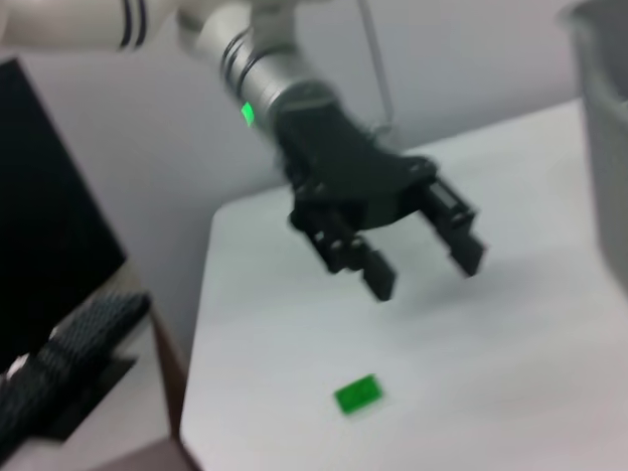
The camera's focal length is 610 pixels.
Question: What's the as-the-crow-flies distance from the spot at column 347, row 367 to the green block located at column 356, row 394? No need to be exact. Spell it out.
Answer: Four centimetres.

Question: What's the camera depth reading for the green block located at column 356, row 394? No need to be exact. Spell it out.
Answer: Forty-one centimetres.

Question: the depth at the spot at column 441, row 440? No need to be exact. Spell it out.
Answer: Thirty-seven centimetres.

